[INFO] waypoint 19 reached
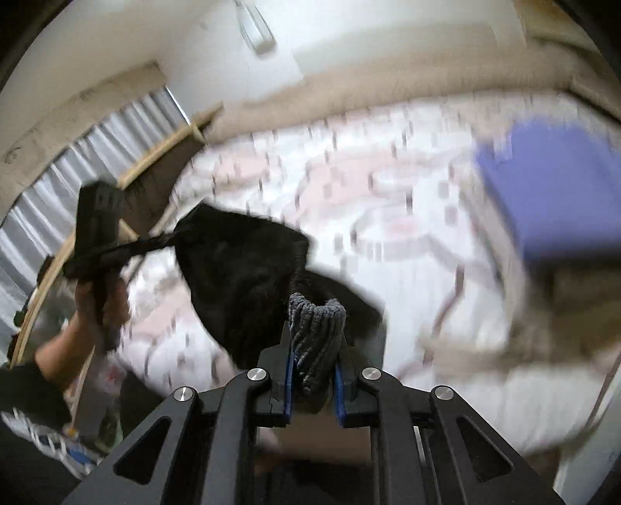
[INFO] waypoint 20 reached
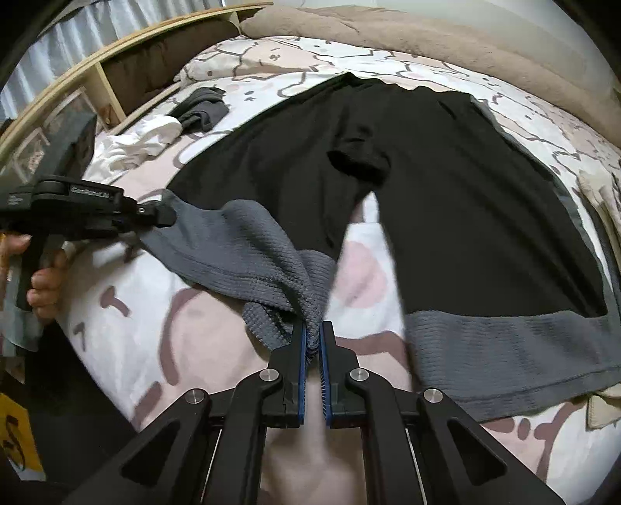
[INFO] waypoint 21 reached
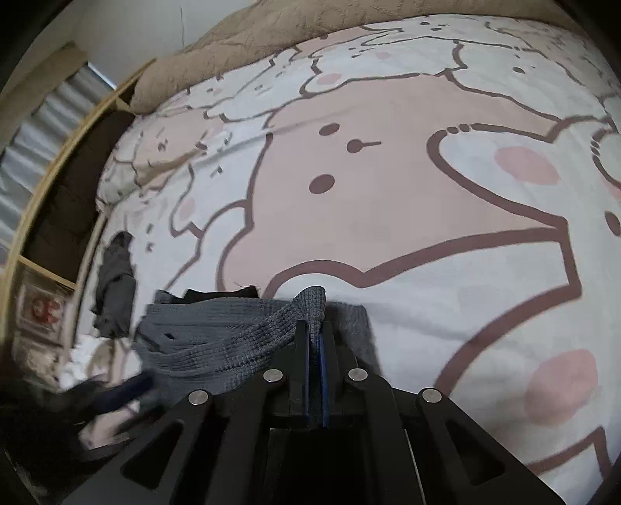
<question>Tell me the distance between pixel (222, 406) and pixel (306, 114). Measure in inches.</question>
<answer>Around 12.5 inches</answer>
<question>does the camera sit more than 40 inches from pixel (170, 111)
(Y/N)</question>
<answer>N</answer>
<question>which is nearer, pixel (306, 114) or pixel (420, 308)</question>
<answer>Pixel (420, 308)</answer>
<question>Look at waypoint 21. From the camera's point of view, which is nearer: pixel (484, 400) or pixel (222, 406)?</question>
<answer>Pixel (222, 406)</answer>
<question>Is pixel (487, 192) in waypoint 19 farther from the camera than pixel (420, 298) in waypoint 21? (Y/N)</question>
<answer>Y</answer>
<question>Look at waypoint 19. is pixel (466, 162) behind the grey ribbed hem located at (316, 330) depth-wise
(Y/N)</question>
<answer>Y</answer>
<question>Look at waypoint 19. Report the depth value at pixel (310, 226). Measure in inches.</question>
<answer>Around 19.7 inches</answer>
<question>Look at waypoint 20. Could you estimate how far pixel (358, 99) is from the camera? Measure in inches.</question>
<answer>Around 11.2 inches</answer>
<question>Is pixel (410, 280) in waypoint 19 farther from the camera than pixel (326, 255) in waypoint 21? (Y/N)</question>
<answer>Y</answer>
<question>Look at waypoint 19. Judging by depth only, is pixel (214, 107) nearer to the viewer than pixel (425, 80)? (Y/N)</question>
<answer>N</answer>
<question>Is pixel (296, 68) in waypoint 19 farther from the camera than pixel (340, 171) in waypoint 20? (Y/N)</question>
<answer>Y</answer>
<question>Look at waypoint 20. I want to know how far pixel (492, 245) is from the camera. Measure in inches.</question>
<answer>Around 5.3 inches</answer>
